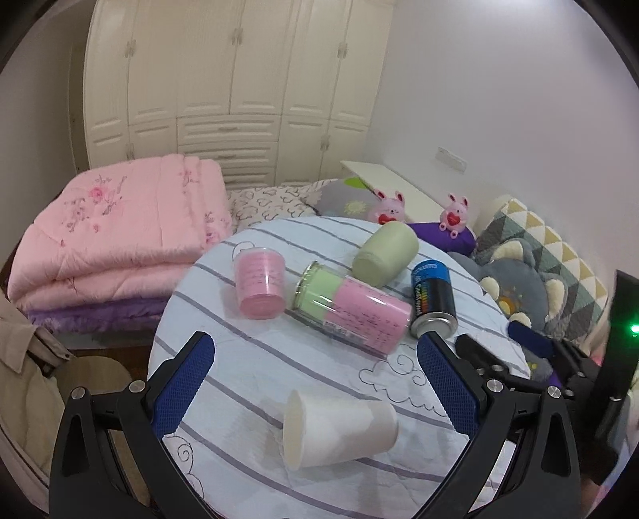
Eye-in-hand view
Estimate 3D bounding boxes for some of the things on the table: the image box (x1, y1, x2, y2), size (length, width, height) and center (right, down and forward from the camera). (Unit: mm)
white paper cup: [283, 390, 399, 470], [93, 61, 71], [18, 147, 165] mm
pink plastic cup: [233, 247, 286, 320], [64, 58, 58], [-72, 33, 291] mm

